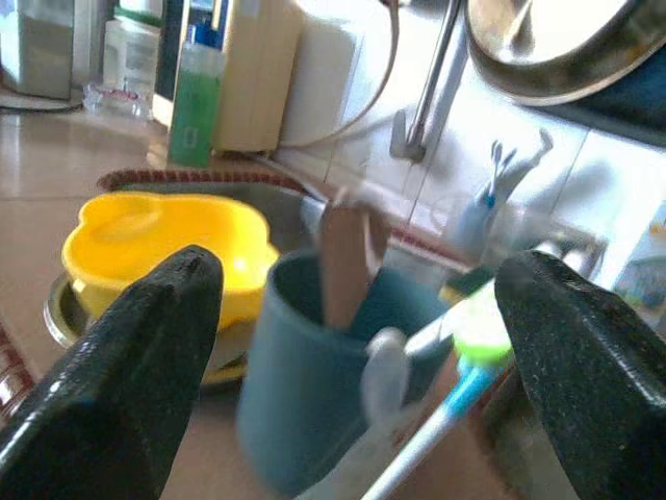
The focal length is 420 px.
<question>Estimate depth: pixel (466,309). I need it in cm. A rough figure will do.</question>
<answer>15</answer>
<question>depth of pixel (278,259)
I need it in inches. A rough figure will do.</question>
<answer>7</answer>
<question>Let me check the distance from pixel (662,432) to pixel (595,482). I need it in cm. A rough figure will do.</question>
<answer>2</answer>
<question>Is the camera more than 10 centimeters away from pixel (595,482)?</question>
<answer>no</answer>
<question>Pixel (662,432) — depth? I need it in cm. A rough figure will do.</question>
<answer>5</answer>
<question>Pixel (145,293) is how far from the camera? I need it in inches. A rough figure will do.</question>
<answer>3</answer>
